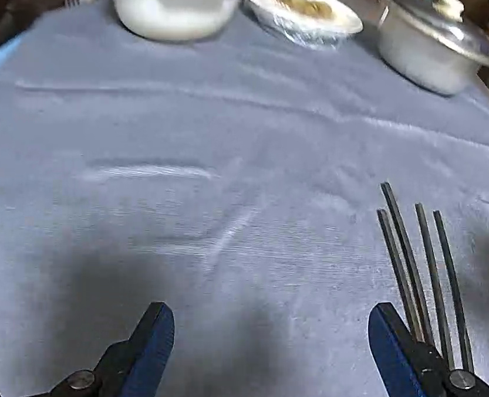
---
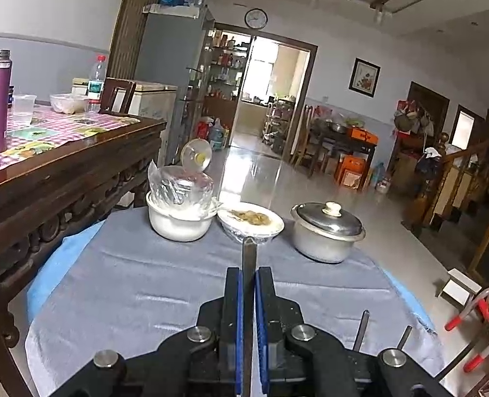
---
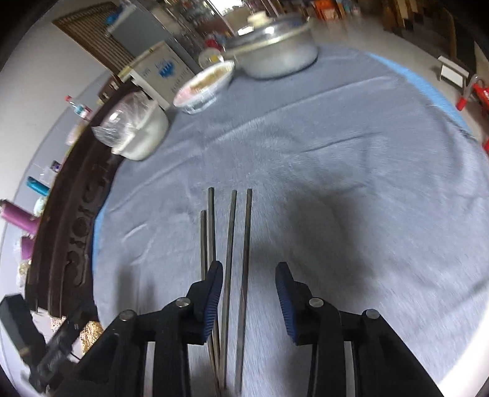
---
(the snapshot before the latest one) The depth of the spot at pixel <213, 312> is 92 mm.
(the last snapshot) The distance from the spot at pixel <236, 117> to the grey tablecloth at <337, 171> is 213 mm.
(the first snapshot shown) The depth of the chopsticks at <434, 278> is 261 mm.
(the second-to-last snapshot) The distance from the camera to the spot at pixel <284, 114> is 5049 mm.
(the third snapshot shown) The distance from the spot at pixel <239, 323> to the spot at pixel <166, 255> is 149 mm.
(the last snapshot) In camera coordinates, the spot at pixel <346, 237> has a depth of 157 mm.
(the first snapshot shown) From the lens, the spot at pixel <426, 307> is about 241 mm away.
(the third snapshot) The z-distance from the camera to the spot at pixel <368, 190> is 164 mm.
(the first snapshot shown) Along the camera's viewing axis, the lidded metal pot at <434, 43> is 429 mm out.
